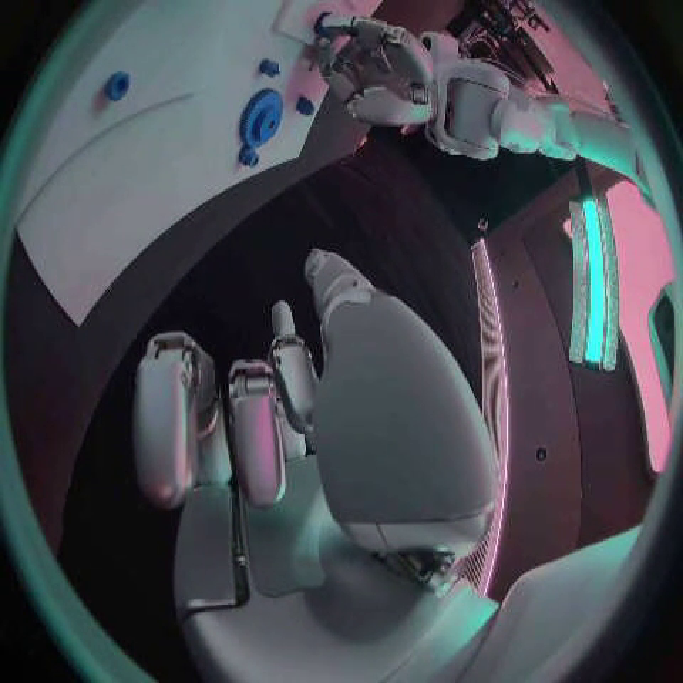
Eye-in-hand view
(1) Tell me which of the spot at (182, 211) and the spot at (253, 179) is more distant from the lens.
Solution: That's the spot at (253, 179).
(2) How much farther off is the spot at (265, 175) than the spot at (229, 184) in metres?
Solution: Around 0.072 metres, I think.
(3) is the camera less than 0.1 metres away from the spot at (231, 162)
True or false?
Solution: False.
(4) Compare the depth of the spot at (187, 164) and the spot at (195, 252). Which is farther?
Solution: Looks like the spot at (195, 252).
